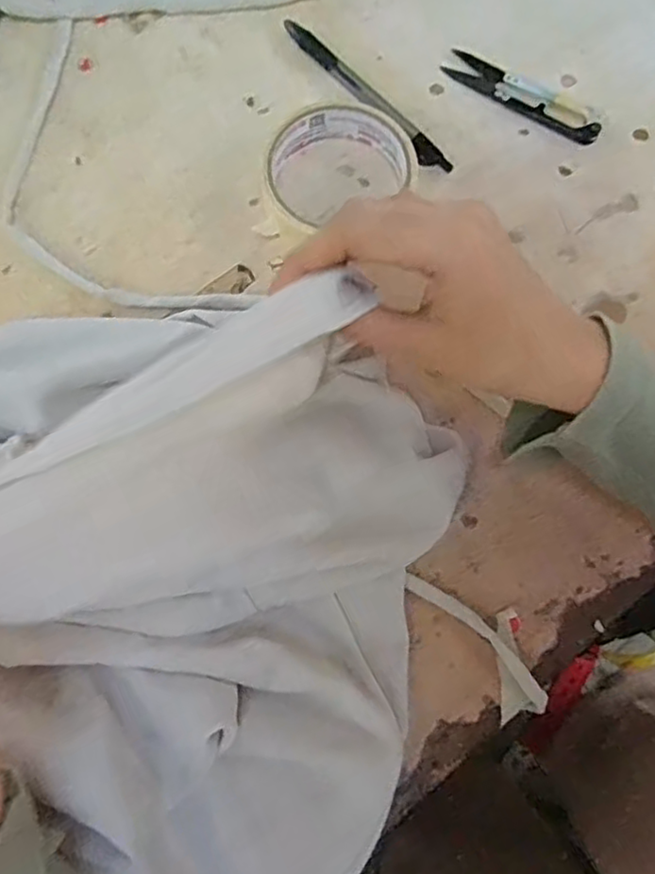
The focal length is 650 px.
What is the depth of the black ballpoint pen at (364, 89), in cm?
40.0
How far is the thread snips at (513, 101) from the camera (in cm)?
40.2
